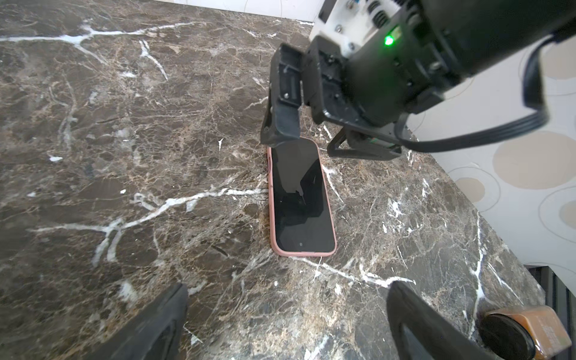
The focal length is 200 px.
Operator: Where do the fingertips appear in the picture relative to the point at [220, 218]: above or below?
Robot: The fingertips appear below the point at [220, 218] in the picture.
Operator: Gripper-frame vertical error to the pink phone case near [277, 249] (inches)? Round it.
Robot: The gripper's vertical error to the pink phone case near [277, 249], expressed in its own frame, is 2 in down.
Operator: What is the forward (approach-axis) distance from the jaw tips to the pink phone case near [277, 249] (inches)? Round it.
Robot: The pink phone case near [277, 249] is 3 in ahead.
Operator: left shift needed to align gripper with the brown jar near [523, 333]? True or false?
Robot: false
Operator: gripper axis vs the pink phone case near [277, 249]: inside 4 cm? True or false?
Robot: false
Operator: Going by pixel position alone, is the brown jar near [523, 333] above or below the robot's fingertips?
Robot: In the frame, the brown jar near [523, 333] is below the robot's fingertips.
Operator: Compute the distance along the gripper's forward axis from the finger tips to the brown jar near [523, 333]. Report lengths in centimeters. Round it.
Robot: Approximately 7 cm.
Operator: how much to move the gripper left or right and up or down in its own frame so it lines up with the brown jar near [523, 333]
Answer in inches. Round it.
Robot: The in-plane displacement from the gripper axis to the brown jar near [523, 333] amounts to 11 in right and 6 in down.
